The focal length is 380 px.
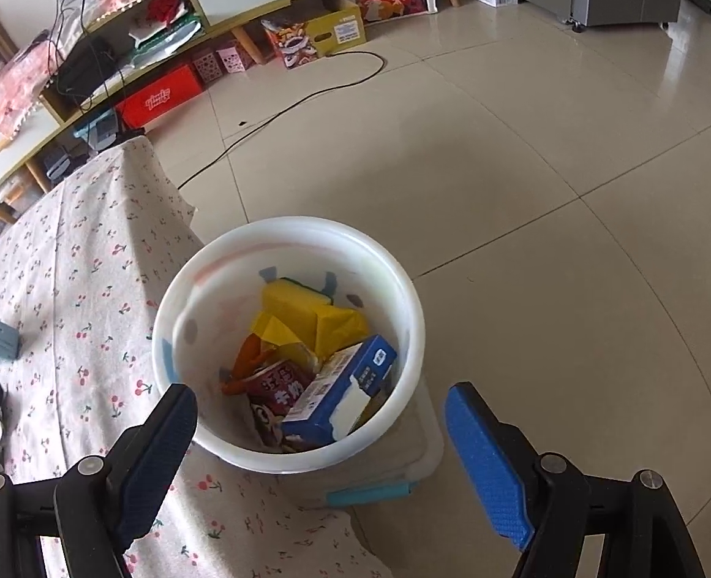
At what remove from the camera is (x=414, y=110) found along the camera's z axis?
78.9 centimetres

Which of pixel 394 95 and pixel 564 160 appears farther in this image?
pixel 394 95

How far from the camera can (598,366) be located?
470mm

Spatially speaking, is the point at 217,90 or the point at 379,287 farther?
the point at 217,90

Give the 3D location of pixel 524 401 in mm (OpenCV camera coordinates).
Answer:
(238, 154, 473)

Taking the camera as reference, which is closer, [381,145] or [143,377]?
[143,377]

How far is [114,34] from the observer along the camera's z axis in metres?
0.811

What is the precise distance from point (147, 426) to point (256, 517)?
0.210 meters

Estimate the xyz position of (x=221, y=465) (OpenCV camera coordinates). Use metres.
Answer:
(-0.088, 0.119, 0.222)

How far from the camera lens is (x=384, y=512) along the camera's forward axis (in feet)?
1.420

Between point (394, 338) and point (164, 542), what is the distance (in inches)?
8.83

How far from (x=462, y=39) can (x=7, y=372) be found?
4.217 ft

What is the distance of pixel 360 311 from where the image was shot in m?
0.345

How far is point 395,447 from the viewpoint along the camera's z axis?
36.1 centimetres

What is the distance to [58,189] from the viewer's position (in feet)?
1.241

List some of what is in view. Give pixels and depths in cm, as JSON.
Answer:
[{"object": "orange peel-like scrap", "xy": [248, 356], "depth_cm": 34.5}, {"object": "red printed wrapper", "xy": [276, 397], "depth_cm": 30.3}, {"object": "yellow pack", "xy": [340, 328], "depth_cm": 31.6}, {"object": "blue box", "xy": [343, 391], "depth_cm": 25.2}, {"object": "white bin", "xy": [289, 231], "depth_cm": 29.0}]

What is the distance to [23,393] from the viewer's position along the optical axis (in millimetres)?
242

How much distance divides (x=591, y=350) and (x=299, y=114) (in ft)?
2.639
